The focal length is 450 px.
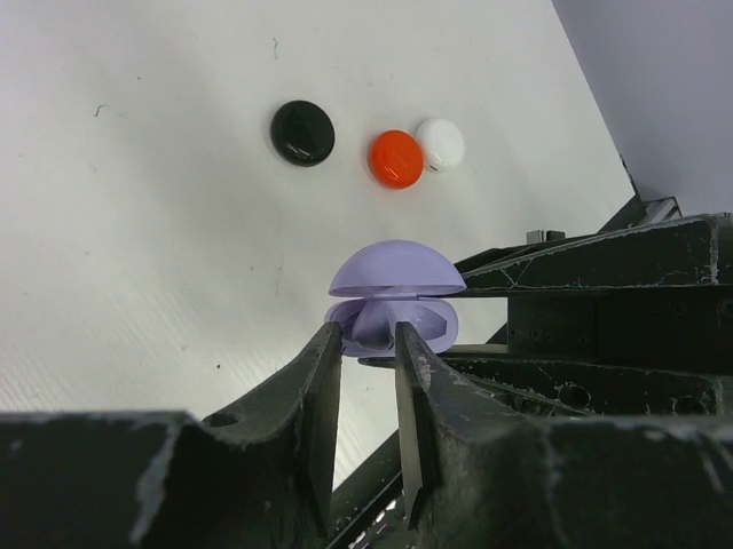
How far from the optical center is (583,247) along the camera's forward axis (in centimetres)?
15.0

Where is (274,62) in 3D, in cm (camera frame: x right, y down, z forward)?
(-7.6, -16.1, 33.9)

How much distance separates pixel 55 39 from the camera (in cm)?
27.0

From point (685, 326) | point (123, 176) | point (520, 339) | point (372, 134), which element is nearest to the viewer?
point (685, 326)

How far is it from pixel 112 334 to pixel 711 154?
0.656 meters

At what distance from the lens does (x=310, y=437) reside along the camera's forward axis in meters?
0.075

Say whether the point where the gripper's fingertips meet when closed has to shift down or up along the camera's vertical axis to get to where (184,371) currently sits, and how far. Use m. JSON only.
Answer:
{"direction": "down", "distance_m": 0.044}

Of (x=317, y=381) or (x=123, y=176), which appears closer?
(x=317, y=381)

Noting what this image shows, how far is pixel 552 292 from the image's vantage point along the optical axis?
0.512 ft

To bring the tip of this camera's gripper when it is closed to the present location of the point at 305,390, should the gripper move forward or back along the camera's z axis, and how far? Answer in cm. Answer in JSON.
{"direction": "back", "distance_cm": 6.0}

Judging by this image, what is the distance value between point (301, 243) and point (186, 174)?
9.2 cm

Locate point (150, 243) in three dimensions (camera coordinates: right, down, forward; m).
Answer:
(-0.143, -0.020, 0.285)

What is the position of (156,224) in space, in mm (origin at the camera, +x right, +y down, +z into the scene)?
(-141, -32, 288)

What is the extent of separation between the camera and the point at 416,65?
1.336ft

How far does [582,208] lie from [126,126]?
0.458 metres

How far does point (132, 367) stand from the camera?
27.3 cm

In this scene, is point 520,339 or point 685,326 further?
point 520,339

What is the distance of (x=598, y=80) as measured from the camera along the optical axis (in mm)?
581

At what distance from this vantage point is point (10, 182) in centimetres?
25.2

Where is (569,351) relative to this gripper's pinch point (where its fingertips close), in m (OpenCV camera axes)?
(0.083, 0.013, 0.033)

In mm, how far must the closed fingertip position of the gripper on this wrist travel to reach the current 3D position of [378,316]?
10

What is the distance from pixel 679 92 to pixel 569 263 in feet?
1.722

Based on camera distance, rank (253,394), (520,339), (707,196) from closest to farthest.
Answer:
(253,394) → (520,339) → (707,196)

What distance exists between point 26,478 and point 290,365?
0.073 metres

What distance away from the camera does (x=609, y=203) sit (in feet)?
1.764

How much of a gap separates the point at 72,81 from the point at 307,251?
0.182 m

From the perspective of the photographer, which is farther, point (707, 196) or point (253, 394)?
point (707, 196)
